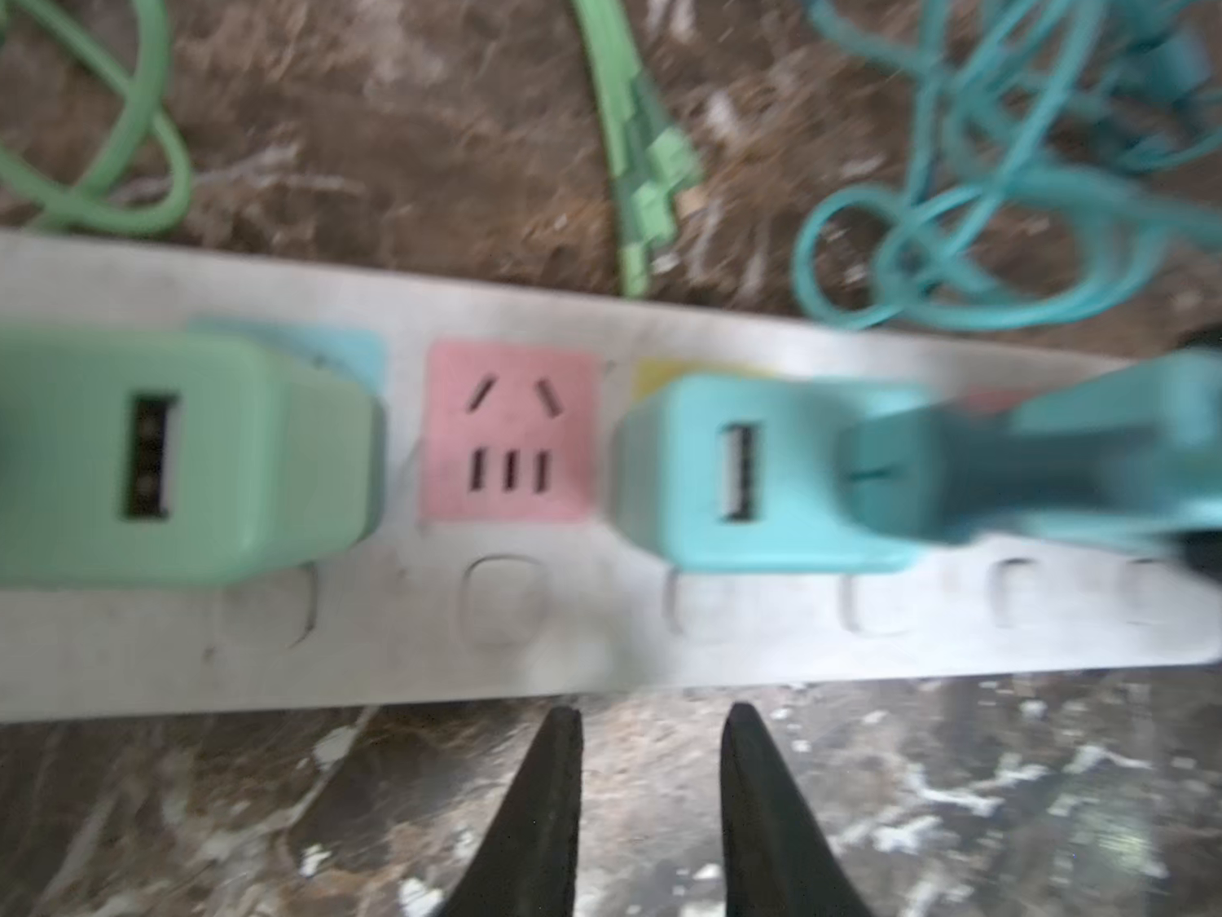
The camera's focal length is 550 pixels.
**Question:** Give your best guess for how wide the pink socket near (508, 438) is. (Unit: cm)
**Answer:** 3.4

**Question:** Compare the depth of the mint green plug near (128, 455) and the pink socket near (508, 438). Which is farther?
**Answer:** pink socket

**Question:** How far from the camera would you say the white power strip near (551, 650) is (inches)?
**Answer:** 4.3

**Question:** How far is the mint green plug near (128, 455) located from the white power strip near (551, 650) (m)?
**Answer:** 0.074

